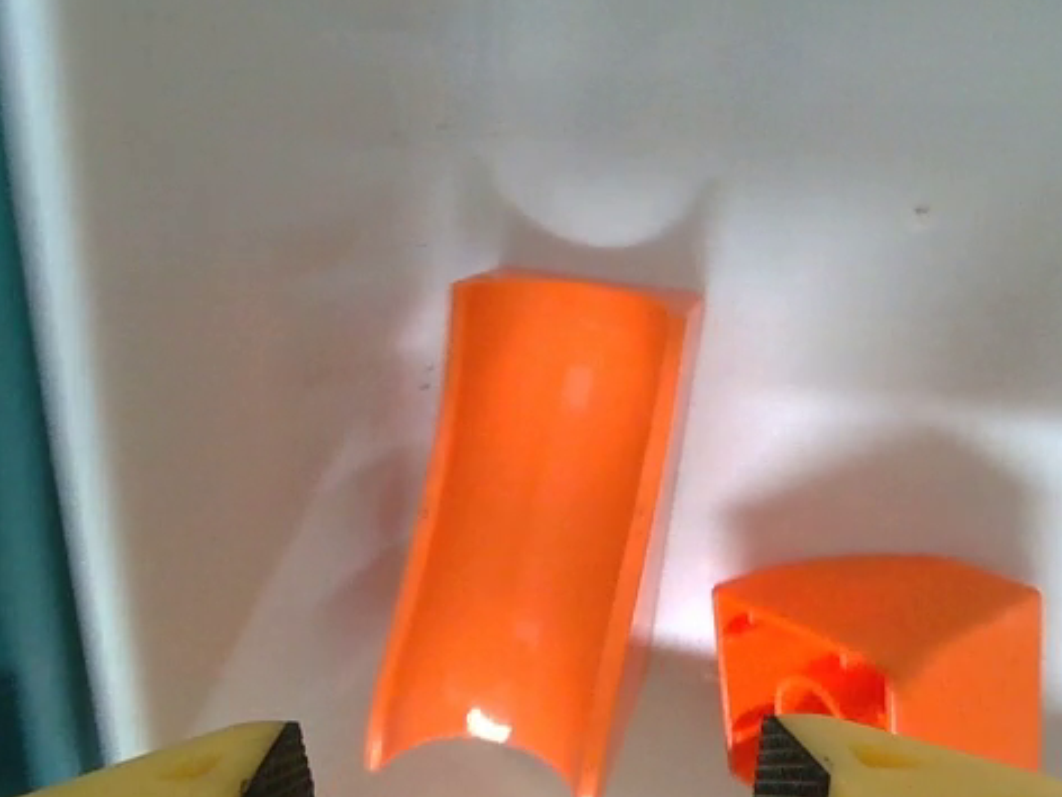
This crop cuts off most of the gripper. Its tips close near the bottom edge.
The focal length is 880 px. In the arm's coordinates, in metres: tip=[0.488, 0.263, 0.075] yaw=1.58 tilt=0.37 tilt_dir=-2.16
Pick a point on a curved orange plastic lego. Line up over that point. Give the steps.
Curved orange plastic lego: pixel (537, 539)
Going straight down, the gripper lands at: (587, 654)
Offset right in the image ~ -0.008 m
Offset up in the image ~ 0.013 m
Image right, in the arm's axes = (cos(yaw), sin(yaw)) = (cos(1.58), sin(1.58)) = (-0.009, 1.000)
Image up, in the arm's axes = (-sin(yaw), cos(yaw)) = (-1.000, -0.009)
Move = offset right * image right + offset up * image up = -0.008 * (-0.009, 1.000) + 0.013 * (-1.000, -0.009) = (-0.013, -0.008) m
Goal = tip + move = (0.488, 0.263) + (-0.013, -0.008) = (0.475, 0.255) m
Distance to move = sqrt((-0.013)**2 + (-0.008)**2) = 0.015 m
Lined up before the move (within 0.02 m)? 0.015 < 0.02, so yes
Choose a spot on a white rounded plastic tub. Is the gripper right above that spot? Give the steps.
White rounded plastic tub: pixel (876, 158)
Going straight down, the gripper lands at: (587, 654)
Offset right in the image ~ 0.033 m
Offset up in the image ~ 0.063 m
Image right, in the arm's axes = (cos(yaw), sin(yaw)) = (cos(1.58), sin(1.58)) = (-0.009, 1.000)
Image up, in the arm's axes = (-sin(yaw), cos(yaw)) = (-1.000, -0.009)
Move = offset right * image right + offset up * image up = 0.033 * (-0.009, 1.000) + 0.063 * (-1.000, -0.009) = (-0.063, 0.032) m
Goal = tip + move = (0.488, 0.263) + (-0.063, 0.032) = (0.425, 0.295) m
Distance to move = sqrt((-0.063)**2 + 0.032**2) = 0.071 m
Lined up (within 0.02 m)? 0.071 >= 0.02, so no
